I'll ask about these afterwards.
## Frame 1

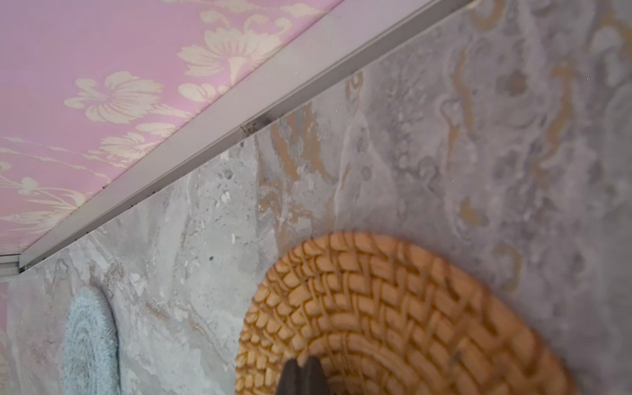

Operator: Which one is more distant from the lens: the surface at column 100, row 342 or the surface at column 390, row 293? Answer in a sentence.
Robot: I'd go with the surface at column 100, row 342.
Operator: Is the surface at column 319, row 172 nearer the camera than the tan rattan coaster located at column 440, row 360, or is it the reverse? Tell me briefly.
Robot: Closer: the tan rattan coaster located at column 440, row 360
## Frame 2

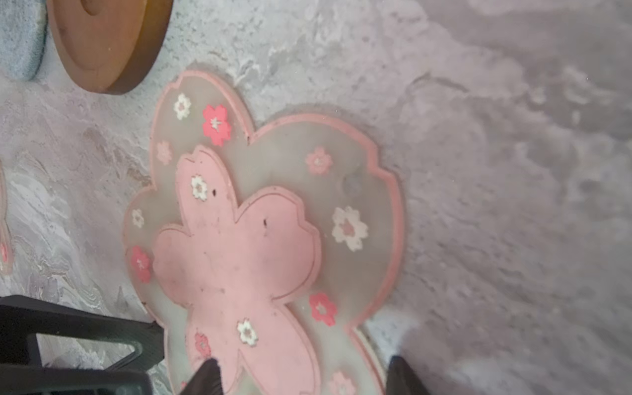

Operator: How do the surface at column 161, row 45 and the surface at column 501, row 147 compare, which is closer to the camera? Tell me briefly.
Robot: The surface at column 501, row 147, it seems.
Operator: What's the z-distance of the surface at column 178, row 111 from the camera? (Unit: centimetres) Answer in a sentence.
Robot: I'd say 14.0 centimeters.
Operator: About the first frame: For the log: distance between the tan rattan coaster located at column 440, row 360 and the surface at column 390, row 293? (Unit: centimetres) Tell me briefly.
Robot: 1.7 centimeters or so.
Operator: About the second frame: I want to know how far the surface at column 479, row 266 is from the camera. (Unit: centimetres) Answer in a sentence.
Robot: It's 8.1 centimeters away.
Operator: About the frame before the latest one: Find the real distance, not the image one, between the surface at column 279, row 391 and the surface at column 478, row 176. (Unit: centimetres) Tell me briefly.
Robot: Roughly 6.6 centimeters.
